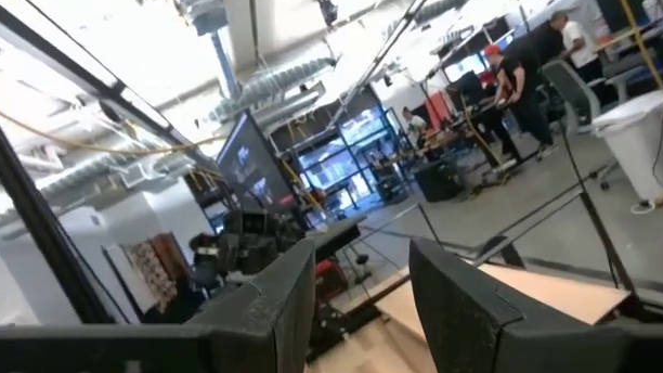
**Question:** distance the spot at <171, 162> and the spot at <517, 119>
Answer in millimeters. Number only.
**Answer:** 4115

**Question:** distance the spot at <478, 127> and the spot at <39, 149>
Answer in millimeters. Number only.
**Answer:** 4821

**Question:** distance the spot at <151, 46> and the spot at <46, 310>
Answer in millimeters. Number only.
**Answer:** 3160

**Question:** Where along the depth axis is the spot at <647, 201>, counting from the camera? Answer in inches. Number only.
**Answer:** 89.3

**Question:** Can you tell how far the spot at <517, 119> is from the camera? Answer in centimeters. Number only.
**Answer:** 404.6

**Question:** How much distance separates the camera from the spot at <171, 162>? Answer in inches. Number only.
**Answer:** 167.2

